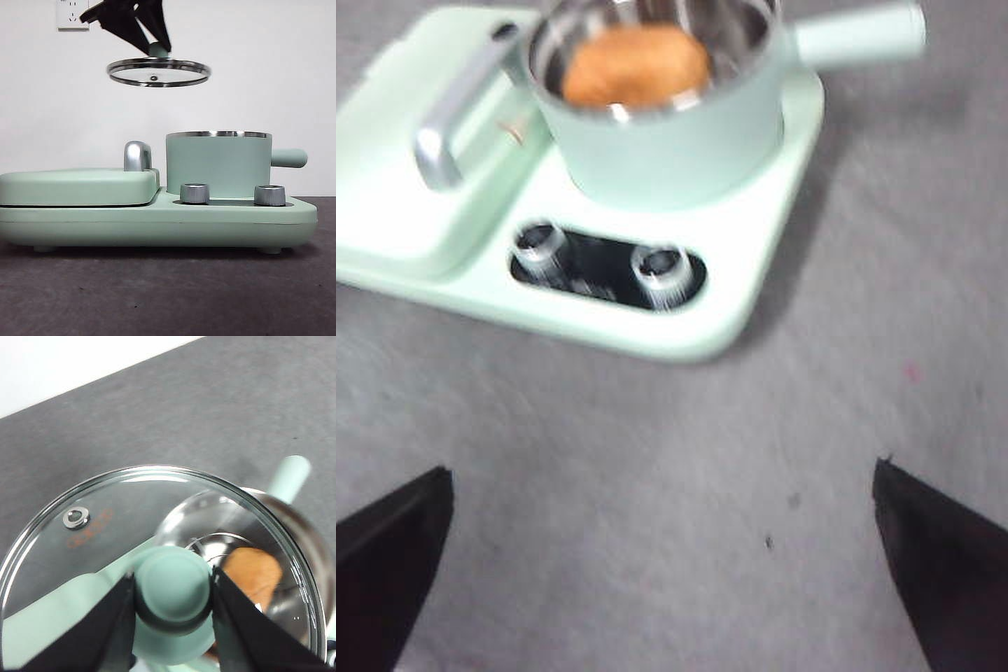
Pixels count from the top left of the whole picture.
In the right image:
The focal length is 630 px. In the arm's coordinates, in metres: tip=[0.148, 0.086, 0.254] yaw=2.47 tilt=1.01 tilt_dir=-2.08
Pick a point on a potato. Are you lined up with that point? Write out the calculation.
Potato: at (634, 66)
Going straight down, the gripper lands at: (782, 667)
Gap right in the picture ≈ -0.040 m
Gap up in the picture ≈ 0.289 m
Picture right, in the arm's axes = (cos(yaw), sin(yaw)) = (cos(2.47), sin(2.47)) = (-0.783, 0.622)
Picture up, in the arm's axes = (-sin(yaw), cos(yaw)) = (-0.622, -0.783)
Move = gap right × picture right + gap up × picture up = -0.040 × (-0.783, 0.622) + 0.289 × (-0.622, -0.783) = (-0.148, -0.251) m
New position = tip + move = (0.148, 0.086) + (-0.148, -0.251) = (0.000, -0.165) m
Distance to move = √((-0.148)² + (-0.251)²) = 0.291 m
Lined up (within 0.02 m)? 0.291 ≥ 0.02, so no
